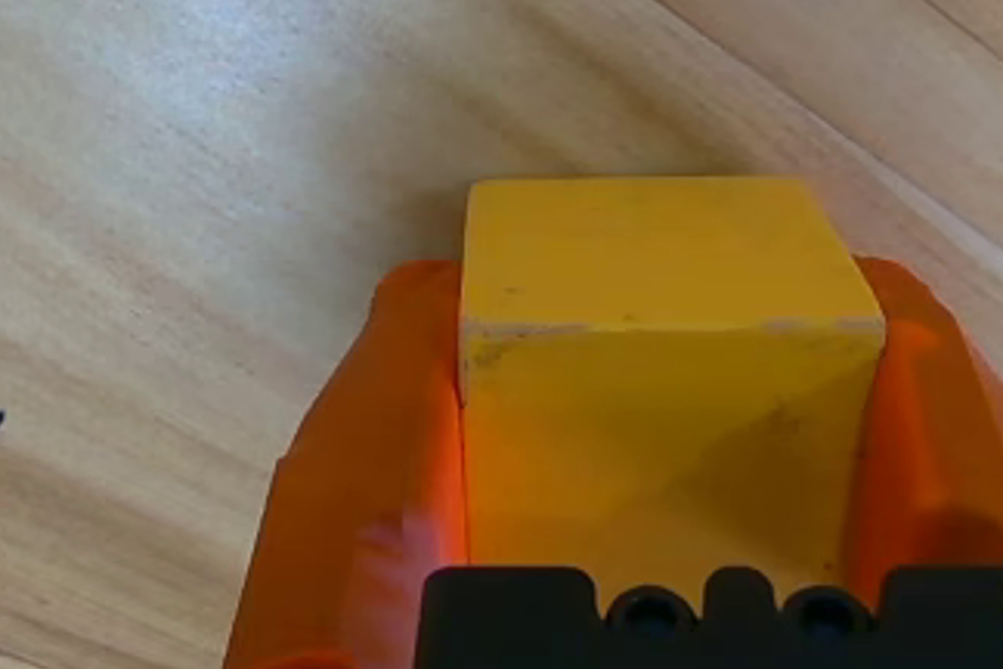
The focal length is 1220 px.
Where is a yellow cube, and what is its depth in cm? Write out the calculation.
Pixel: (673, 336)
Endpoints: (466, 394), (868, 387)
Span in the image = √((868 - 466)² + (394 - 387)²) = 402 px
Physical span ≈ 4.0 cm
Distance from the camera = focal length × physical span / span in the image = 1220 × 4.0 / 402 = 12.1 cm
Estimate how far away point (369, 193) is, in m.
0.145
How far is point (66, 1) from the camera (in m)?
0.133
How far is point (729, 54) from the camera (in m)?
0.144
